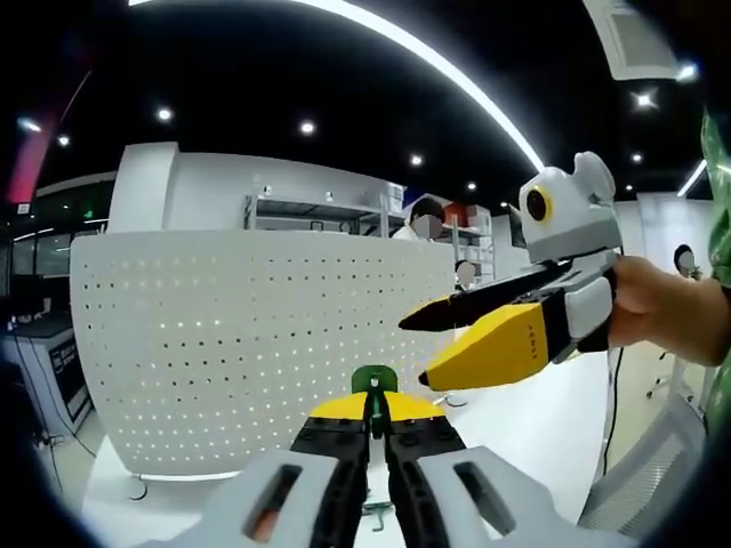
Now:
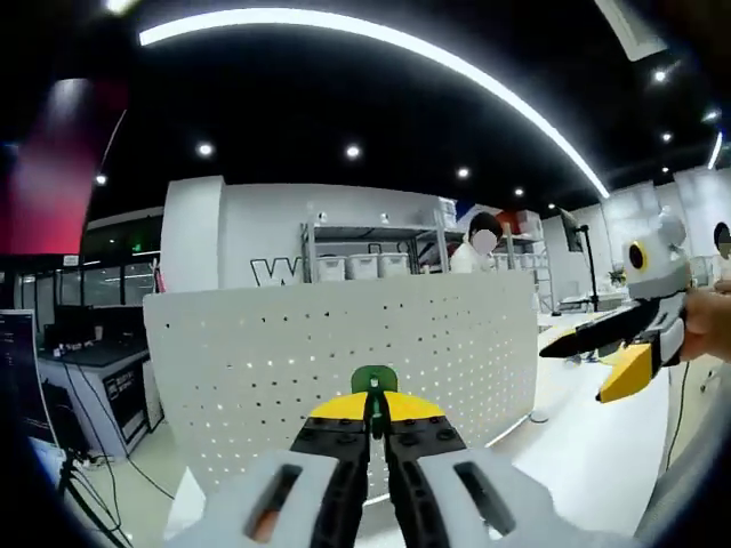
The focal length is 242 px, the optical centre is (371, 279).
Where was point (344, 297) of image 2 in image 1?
[232, 244]
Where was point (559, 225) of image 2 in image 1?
[506, 221]
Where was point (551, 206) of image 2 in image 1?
[503, 204]
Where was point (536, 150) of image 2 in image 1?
[495, 148]
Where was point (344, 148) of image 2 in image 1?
[299, 124]
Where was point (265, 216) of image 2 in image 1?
[213, 186]
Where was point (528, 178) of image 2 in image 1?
[483, 175]
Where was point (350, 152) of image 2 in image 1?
[304, 128]
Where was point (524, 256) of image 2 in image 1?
[469, 248]
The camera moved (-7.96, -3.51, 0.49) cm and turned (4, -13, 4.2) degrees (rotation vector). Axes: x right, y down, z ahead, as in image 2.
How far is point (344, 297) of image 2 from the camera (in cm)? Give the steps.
Same point in image 1: (232, 244)
Lens distortion: too large to triangulate
Depth by eye ≈ 29.8 cm
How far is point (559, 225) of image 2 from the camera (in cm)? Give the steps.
Same point in image 1: (506, 221)
Lens distortion: too large to triangulate
Depth by eye ≈ 409.2 cm
